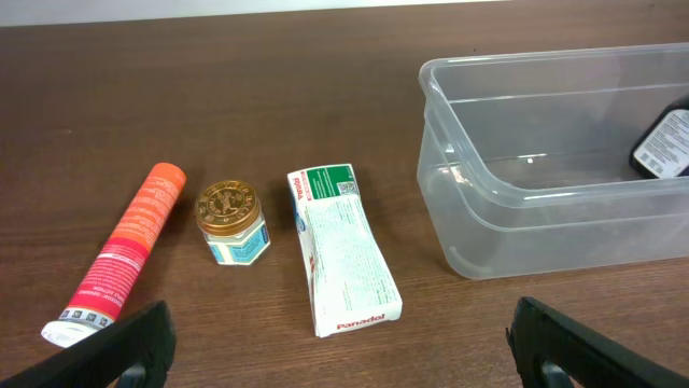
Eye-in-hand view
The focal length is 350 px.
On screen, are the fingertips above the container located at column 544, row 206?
no
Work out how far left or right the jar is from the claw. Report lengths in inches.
2.8 to the left
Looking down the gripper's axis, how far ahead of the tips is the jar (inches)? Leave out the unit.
4.5
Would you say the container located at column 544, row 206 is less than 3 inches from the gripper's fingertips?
no
